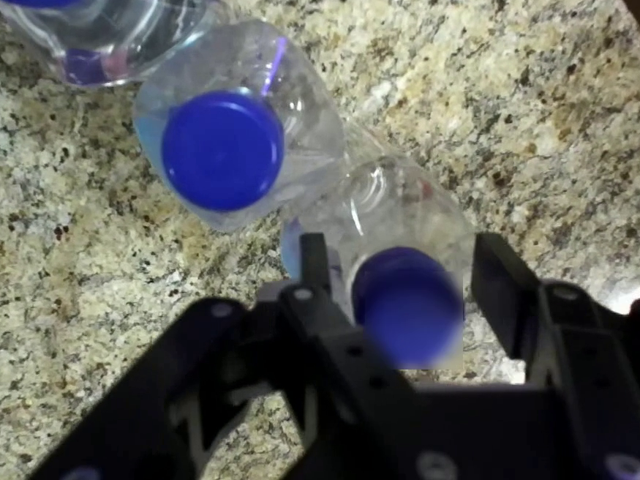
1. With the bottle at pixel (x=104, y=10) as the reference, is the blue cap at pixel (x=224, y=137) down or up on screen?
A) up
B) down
B)
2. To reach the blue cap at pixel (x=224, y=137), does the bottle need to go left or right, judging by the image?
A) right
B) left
A)
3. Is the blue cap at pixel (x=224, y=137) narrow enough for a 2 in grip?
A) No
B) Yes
B)
